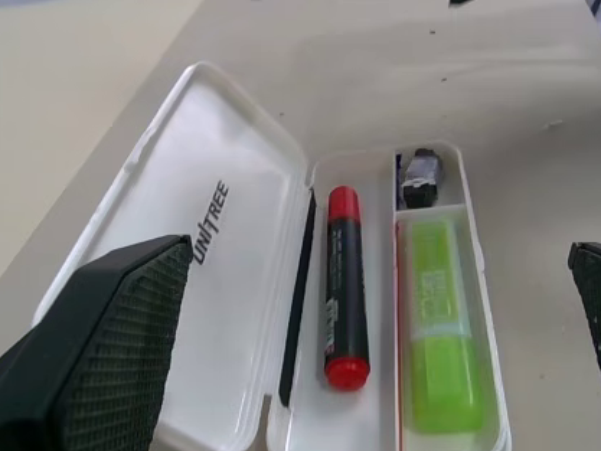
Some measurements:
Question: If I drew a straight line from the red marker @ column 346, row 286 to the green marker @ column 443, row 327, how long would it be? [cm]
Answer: 4.6 centimeters

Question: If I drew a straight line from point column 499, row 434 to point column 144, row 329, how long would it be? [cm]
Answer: 15.0 centimeters

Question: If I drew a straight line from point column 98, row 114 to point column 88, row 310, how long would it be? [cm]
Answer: 44.3 centimeters

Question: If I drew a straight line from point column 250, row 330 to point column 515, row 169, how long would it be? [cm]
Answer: 16.6 centimeters

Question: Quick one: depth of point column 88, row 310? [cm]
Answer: 7.1 centimeters

